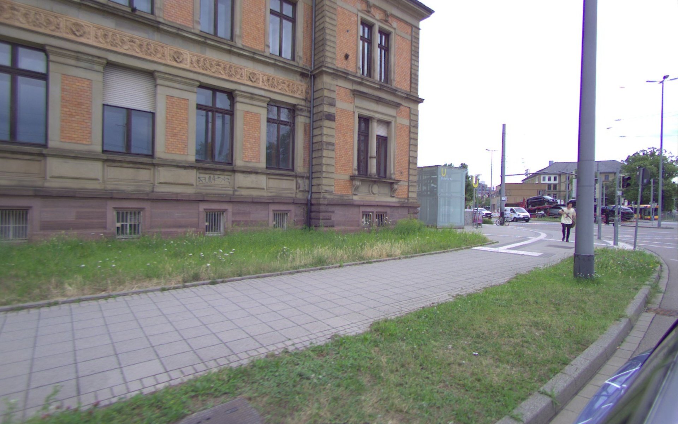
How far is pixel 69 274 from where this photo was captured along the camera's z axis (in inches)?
220

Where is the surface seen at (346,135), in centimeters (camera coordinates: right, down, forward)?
(50, -292, 1477)

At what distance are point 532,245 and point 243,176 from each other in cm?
1100

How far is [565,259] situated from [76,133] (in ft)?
44.9

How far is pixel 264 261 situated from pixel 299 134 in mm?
8129

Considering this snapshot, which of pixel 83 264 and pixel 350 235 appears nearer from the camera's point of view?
pixel 83 264

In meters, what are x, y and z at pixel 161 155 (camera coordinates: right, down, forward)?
(-5.46, -1.57, 11.05)

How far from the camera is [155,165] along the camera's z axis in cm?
1094

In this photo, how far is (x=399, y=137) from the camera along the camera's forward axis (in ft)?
55.4

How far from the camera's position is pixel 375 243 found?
30.9 feet

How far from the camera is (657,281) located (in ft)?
23.2

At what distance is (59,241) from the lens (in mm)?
7445

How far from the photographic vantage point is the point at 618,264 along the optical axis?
779 cm

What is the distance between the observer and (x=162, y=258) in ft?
23.1

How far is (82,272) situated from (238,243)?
385 cm

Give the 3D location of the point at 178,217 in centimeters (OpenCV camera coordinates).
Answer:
(-503, 31, 1133)

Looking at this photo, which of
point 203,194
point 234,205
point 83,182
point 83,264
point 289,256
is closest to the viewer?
point 83,264

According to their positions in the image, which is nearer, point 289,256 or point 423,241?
point 289,256

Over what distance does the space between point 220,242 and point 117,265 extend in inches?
110

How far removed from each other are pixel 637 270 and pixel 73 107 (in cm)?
1460

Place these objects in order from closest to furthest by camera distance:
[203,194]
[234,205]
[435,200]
[203,194] → [234,205] → [435,200]

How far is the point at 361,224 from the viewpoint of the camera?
1527cm
